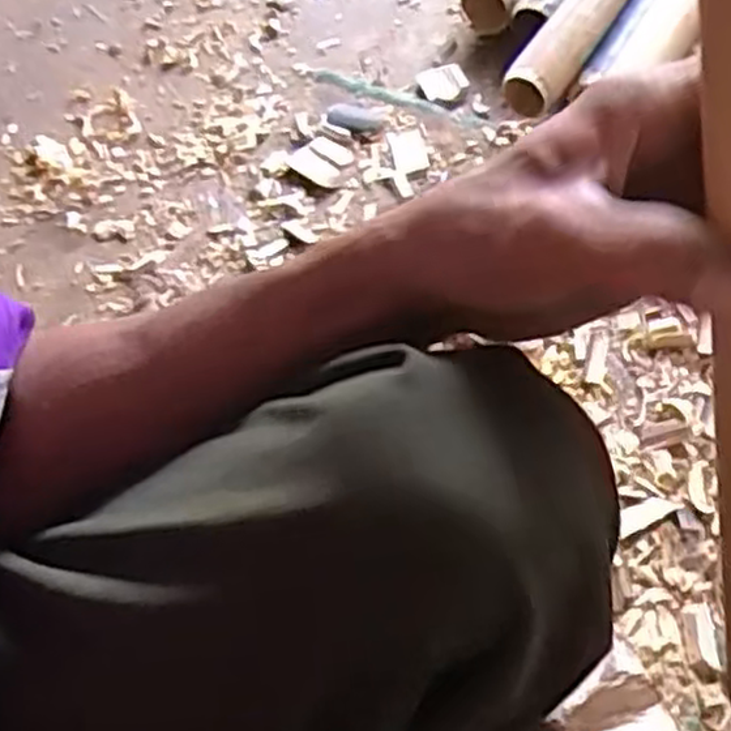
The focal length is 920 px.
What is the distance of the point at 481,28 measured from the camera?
0.973m

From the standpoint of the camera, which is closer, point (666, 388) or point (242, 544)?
point (242, 544)

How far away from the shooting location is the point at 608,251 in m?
0.254

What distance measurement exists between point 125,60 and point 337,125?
275 millimetres

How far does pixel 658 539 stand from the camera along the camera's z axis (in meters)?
0.700

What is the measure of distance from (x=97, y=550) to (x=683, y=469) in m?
0.516

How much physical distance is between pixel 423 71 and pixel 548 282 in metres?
0.759

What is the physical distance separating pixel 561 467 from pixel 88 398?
19.8cm

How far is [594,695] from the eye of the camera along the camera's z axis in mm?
608

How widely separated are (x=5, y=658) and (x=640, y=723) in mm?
416

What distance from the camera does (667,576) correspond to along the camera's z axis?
0.689 metres

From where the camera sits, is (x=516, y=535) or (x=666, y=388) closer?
(x=516, y=535)

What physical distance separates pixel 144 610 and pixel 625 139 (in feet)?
0.696

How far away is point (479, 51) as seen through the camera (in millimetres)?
970

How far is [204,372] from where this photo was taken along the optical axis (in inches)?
14.18

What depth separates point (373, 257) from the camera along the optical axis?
313 mm

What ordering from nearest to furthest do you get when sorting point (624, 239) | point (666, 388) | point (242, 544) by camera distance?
point (624, 239) < point (242, 544) < point (666, 388)

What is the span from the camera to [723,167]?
243 mm

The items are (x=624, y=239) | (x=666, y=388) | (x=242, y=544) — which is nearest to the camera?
(x=624, y=239)

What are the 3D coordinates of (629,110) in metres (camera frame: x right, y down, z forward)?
(0.082, -0.079, 0.272)

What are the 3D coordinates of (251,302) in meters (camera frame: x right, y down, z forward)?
(-0.041, -0.025, 0.347)

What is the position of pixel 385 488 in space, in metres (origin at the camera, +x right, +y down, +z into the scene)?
(0.007, 0.034, 0.266)
